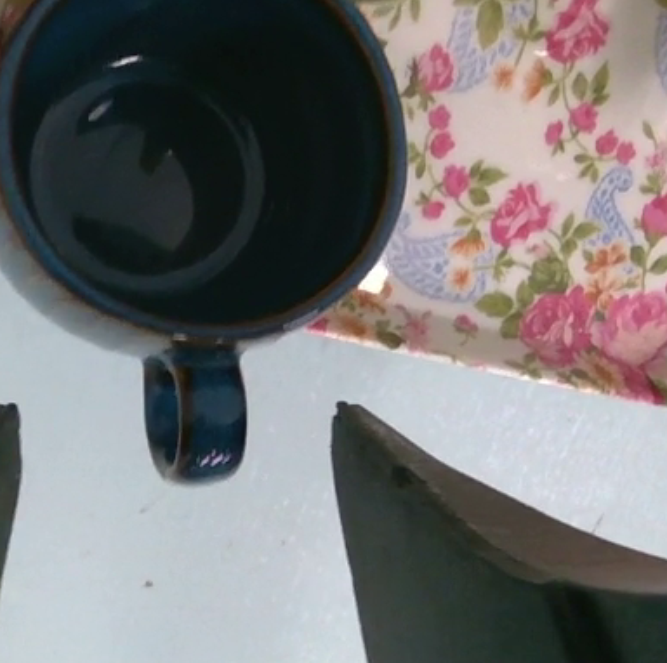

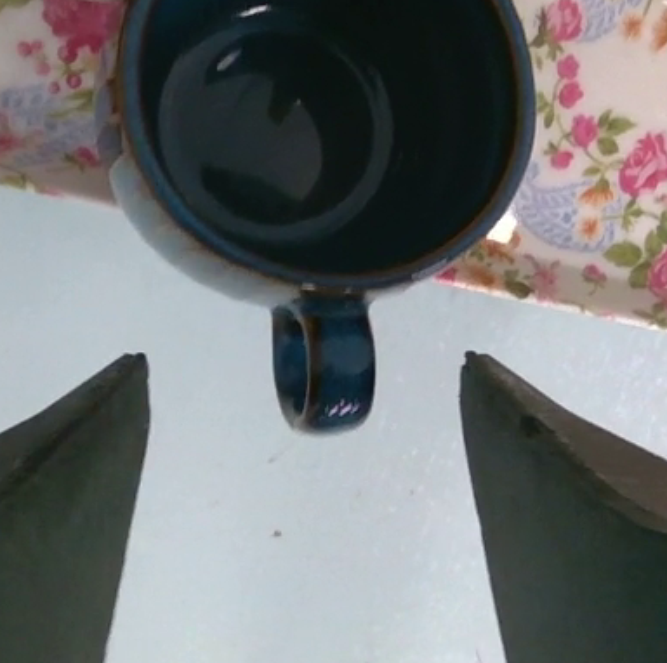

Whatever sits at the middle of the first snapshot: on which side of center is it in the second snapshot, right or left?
Right
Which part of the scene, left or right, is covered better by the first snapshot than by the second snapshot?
Right
